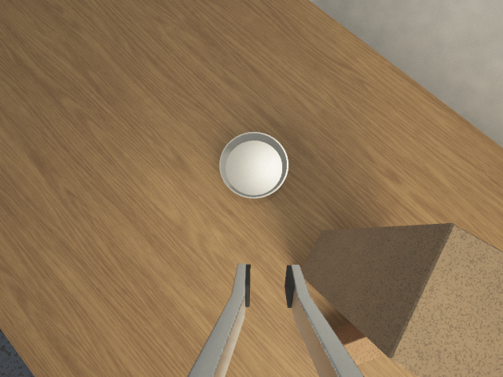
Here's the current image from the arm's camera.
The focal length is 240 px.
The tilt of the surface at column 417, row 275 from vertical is 0 degrees.
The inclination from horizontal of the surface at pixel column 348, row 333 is 90 degrees.
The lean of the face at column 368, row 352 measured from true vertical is 90 degrees.
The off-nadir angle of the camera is 11 degrees.
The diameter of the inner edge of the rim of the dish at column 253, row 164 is 0.092 m.
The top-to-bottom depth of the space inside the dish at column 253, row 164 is 0.015 m.
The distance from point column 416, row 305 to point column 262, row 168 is 0.260 m.
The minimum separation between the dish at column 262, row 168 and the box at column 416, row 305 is 0.083 m.
